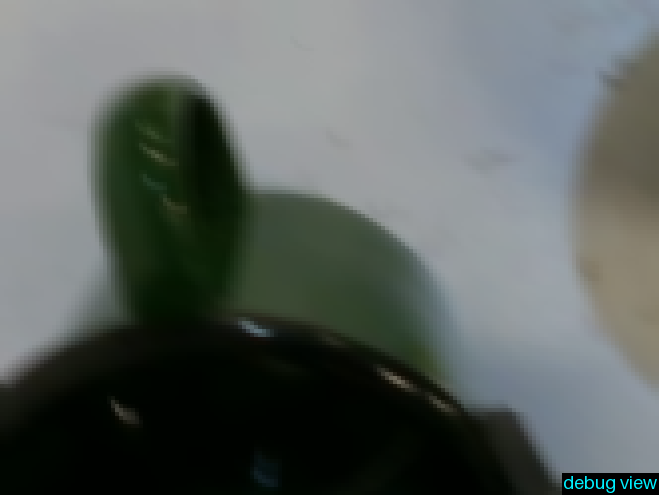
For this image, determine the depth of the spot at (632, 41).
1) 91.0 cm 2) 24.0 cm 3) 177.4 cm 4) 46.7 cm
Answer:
2
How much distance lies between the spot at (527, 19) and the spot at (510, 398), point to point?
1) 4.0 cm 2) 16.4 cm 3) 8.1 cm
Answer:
3
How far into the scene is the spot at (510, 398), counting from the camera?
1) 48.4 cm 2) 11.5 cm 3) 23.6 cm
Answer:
3
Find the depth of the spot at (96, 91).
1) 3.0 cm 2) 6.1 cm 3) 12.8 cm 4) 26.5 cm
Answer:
4
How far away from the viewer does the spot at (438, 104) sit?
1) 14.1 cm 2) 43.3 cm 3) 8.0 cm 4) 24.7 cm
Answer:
4
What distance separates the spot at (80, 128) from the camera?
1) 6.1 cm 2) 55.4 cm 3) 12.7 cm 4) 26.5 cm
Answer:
4
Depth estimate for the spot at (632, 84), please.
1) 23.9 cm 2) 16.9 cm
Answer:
1
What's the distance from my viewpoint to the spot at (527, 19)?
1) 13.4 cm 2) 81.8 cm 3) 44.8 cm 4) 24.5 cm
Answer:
4
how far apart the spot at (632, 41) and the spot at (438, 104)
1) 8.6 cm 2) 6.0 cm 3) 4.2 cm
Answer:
3
